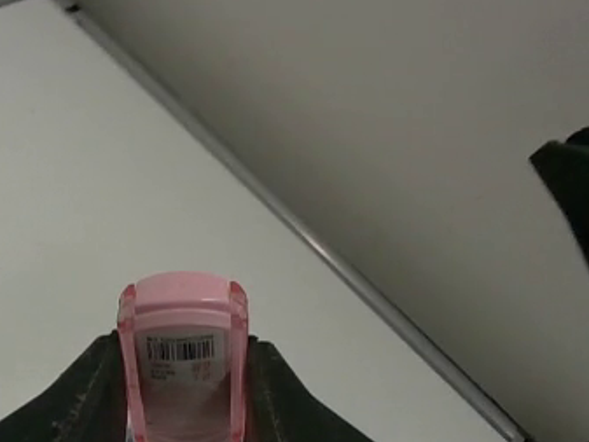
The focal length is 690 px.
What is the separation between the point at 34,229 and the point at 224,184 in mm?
185

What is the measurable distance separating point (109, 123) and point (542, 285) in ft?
1.303

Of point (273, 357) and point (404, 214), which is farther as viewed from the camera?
point (404, 214)

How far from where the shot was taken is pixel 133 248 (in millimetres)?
529

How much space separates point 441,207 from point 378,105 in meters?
0.104

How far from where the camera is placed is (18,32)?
599 mm

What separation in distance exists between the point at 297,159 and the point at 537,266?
0.772 feet

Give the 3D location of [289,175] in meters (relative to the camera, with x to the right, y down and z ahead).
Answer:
(-0.006, -0.044, 0.689)

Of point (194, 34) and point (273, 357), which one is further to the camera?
point (194, 34)

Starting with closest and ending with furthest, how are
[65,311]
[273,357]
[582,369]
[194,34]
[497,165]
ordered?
[273,357] < [65,311] < [497,165] < [582,369] < [194,34]

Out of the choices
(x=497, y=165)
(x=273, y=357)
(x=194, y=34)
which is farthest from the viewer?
(x=194, y=34)

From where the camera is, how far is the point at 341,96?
616mm

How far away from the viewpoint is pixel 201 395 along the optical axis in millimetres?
132

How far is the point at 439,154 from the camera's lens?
59.4cm

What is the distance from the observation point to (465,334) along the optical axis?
0.671 m

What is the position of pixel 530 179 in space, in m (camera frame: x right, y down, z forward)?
(0.184, -0.032, 0.564)

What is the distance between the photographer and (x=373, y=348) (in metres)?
0.594

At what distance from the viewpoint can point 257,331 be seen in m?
0.543

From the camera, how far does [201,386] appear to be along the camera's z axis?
0.132 metres

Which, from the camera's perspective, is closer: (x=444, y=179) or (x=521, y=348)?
(x=444, y=179)

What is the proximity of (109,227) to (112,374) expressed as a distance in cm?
42.7

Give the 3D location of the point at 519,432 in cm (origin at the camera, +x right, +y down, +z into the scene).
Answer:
(21.2, 20.0, 65.8)

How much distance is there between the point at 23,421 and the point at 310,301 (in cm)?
50.5
